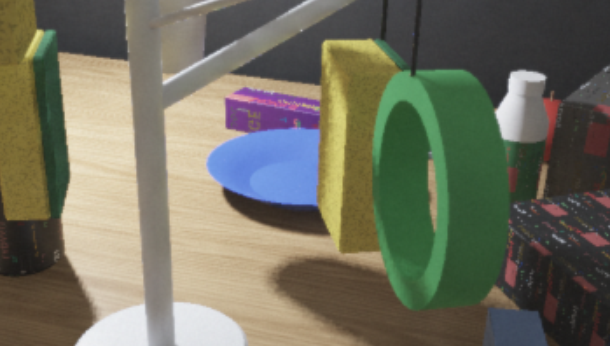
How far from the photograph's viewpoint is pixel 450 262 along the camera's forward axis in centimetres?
30.3

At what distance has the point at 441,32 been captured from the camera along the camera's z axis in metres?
1.06

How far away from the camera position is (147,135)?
0.46 metres

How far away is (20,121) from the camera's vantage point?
0.48 metres

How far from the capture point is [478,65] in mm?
1064

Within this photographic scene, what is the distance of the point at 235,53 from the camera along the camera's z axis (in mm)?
468

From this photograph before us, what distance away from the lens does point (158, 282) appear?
495 mm

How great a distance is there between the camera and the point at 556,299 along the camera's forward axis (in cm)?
55.4

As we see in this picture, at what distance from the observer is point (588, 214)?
0.63 metres
